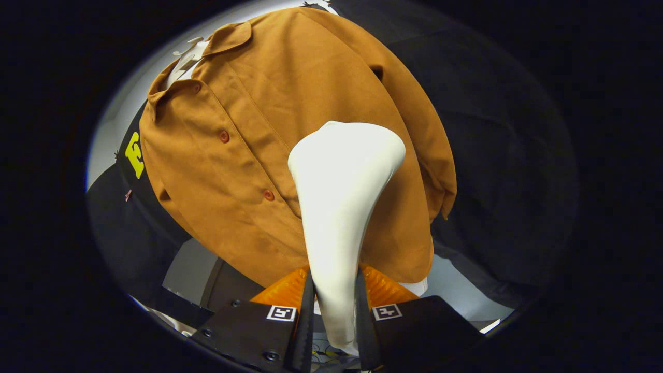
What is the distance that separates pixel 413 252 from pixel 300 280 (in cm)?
19.4

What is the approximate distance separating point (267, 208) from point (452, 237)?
0.99 meters

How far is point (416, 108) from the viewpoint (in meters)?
0.16

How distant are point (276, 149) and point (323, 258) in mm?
136

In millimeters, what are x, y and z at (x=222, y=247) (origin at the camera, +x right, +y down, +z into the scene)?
(-197, 107, 233)

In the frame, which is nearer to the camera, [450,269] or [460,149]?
[460,149]

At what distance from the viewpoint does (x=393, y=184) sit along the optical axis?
0.627 feet

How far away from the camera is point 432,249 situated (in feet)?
0.86

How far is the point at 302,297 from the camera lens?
0.276 feet

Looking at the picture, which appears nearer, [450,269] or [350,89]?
[350,89]

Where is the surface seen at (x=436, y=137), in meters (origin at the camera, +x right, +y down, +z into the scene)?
(0.132, -0.084, 0.182)

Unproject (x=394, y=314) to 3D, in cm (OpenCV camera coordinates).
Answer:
(2.8, 6.5, 5.7)

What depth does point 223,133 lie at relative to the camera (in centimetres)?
16.0

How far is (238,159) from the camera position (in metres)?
0.18

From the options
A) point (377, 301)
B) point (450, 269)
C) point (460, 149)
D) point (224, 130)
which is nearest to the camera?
point (377, 301)

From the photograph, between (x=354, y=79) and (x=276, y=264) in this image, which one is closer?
(x=354, y=79)

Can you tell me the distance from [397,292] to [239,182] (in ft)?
0.70

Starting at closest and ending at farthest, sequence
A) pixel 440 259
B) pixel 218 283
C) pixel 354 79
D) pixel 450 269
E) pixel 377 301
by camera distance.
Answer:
pixel 377 301, pixel 354 79, pixel 218 283, pixel 450 269, pixel 440 259

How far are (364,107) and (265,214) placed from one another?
192 mm

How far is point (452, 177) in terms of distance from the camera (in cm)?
23.5

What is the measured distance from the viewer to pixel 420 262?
0.24 metres

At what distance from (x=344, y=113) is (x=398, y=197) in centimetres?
12.6

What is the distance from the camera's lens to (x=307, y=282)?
104 mm
